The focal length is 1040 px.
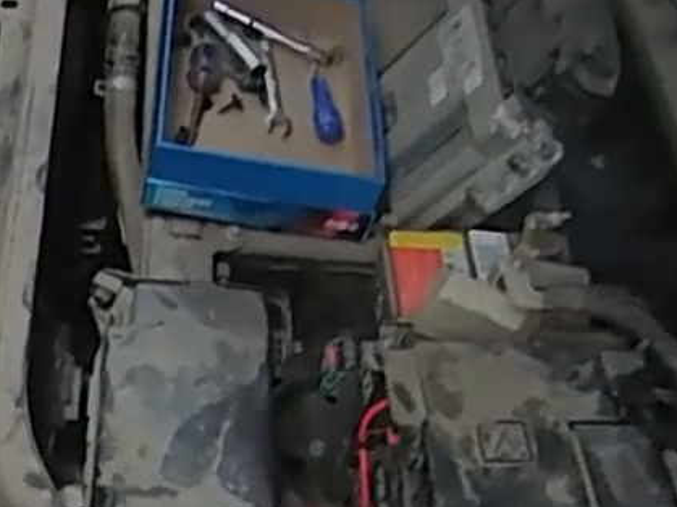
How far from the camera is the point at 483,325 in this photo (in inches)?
26.23

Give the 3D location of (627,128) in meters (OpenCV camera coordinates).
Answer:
(0.207, -0.091, 0.829)

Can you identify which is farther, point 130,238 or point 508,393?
point 130,238

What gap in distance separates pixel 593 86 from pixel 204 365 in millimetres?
295

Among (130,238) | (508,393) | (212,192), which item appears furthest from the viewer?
(130,238)

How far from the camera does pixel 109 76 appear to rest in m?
0.890

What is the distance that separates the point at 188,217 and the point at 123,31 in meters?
0.221

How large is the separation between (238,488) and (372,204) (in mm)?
255

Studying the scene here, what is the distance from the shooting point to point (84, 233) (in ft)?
2.752

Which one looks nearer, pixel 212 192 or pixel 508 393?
pixel 508 393

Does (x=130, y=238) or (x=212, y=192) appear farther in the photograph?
(x=130, y=238)

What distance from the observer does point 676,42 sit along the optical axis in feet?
2.107

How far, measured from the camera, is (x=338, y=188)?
0.753 metres

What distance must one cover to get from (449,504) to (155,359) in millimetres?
198

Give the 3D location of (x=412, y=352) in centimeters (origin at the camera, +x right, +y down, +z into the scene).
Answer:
(4.1, 5.9, 63.4)

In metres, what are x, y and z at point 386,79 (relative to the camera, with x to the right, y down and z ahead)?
(0.032, -0.131, 0.816)

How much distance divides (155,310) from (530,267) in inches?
9.43

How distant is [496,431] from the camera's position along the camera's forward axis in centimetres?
60.7

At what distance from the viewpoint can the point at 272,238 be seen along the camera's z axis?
795 mm

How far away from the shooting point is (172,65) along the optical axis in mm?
852

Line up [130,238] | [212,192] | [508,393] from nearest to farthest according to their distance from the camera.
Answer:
[508,393], [212,192], [130,238]

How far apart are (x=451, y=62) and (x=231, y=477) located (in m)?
0.341

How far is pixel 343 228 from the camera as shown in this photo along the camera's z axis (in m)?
0.785
